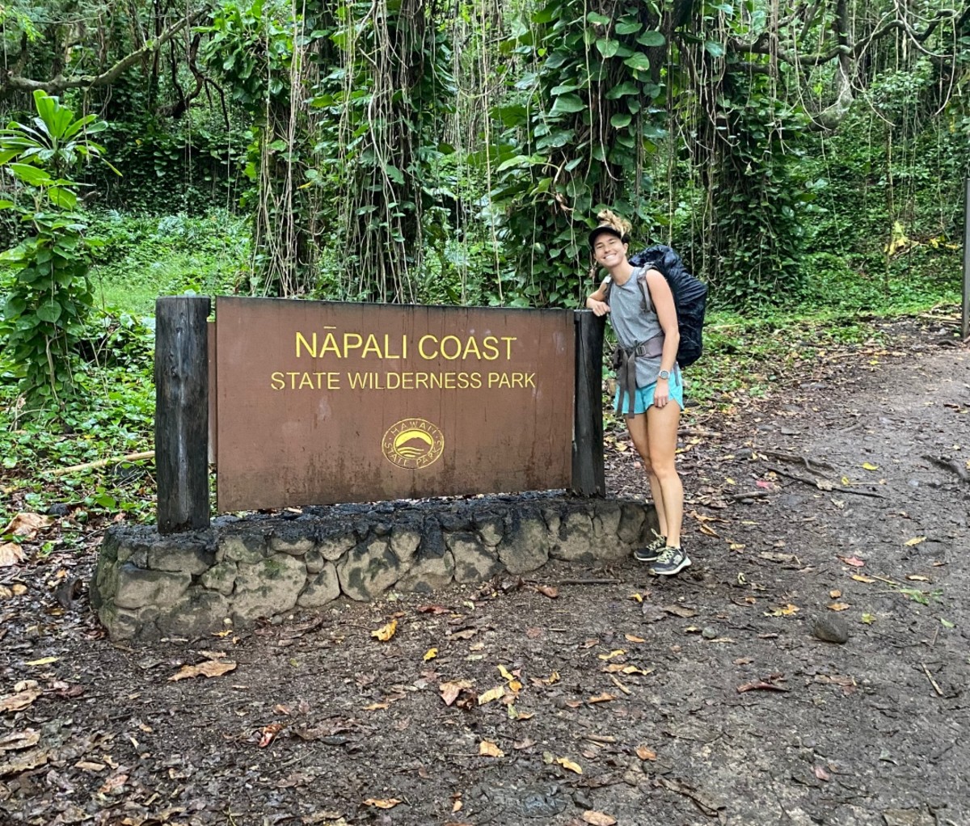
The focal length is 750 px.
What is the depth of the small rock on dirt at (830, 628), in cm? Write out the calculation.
Endpoints: (812, 630), (848, 630)
Real size: about 15.2 cm
Size in pixels = 848 - 812 = 36 px
Distance = focal length * real size / size in pixels = 750 * 15.2 / 36 = 316.7 cm
